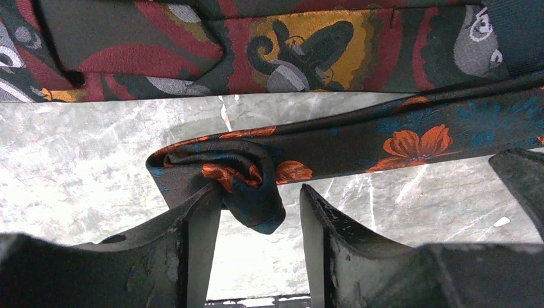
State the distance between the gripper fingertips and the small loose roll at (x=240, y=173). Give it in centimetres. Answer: It's 1.7 centimetres.
